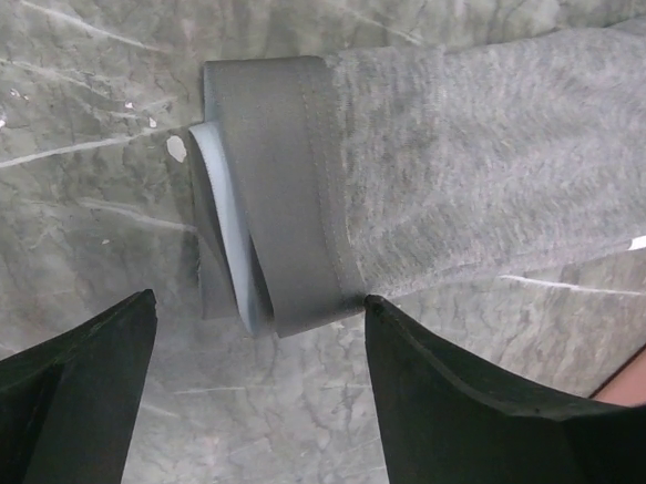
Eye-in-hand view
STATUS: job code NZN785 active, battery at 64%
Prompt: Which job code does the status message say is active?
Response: The active job code is NZN785.

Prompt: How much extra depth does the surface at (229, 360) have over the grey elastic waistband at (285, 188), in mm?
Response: 64 millimeters

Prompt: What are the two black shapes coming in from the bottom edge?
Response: Gripper fingers

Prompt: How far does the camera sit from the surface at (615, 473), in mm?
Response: 46 millimeters

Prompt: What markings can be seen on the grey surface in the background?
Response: It has a mottled, marble-like look with thin white streaks and a few pale spots.

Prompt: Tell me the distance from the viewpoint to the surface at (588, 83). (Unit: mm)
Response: 165 millimeters

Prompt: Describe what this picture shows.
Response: A folded grey garment with a wide smooth band lies on a marbled grey surface, with two dark gripper fingers reaching in from the bottom.

